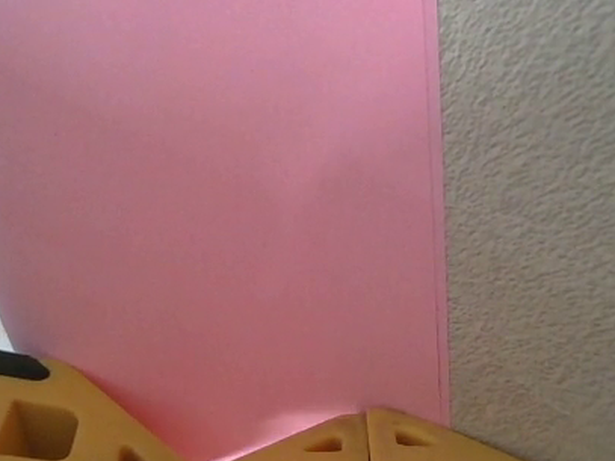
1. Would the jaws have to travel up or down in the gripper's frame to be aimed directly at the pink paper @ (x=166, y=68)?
up
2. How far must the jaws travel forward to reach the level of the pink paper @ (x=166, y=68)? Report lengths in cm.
approximately 1.1 cm
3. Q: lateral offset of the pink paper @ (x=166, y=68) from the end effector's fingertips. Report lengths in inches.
left 1.1 in
